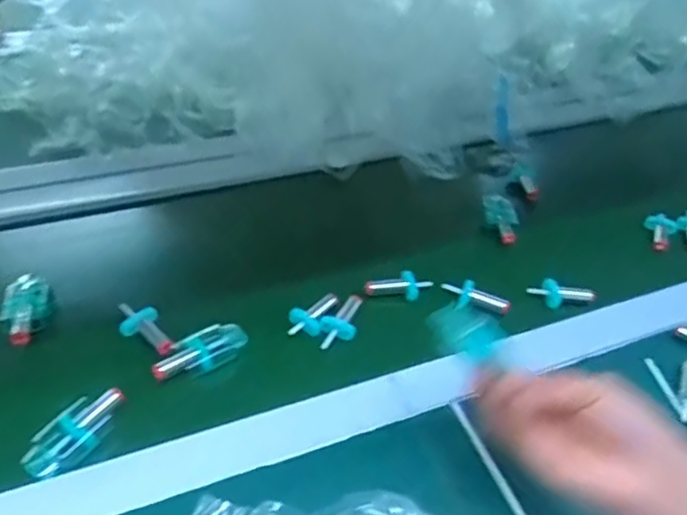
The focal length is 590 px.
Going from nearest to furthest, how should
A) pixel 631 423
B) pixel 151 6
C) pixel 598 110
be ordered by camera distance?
pixel 631 423
pixel 151 6
pixel 598 110

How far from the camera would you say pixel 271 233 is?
90.7 cm

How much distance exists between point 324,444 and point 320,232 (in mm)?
459

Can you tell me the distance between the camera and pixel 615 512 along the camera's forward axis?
0.379 meters

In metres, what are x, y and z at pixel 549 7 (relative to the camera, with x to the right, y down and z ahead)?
(0.336, -0.408, 0.968)

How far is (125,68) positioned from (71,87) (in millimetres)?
72

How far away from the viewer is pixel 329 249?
35.46 inches

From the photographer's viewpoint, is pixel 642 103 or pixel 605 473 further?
pixel 642 103

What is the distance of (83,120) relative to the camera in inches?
28.16

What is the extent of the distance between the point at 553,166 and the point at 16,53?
0.749 metres

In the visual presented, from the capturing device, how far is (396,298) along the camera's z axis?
1.921 ft

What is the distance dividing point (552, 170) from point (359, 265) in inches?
12.80

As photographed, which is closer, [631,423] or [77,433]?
[631,423]

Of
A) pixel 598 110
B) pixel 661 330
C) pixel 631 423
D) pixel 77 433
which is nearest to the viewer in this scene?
pixel 631 423

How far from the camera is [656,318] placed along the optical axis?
1.891ft

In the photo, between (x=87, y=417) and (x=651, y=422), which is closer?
(x=651, y=422)

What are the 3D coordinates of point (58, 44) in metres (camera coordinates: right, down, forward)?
(-0.341, -0.254, 0.711)

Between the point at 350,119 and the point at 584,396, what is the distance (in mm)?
455

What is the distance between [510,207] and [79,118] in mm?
520

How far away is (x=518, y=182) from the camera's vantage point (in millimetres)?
718

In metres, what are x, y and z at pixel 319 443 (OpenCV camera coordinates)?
(-0.019, 0.146, 0.465)

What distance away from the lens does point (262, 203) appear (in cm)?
87.6

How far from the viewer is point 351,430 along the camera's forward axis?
47.5cm
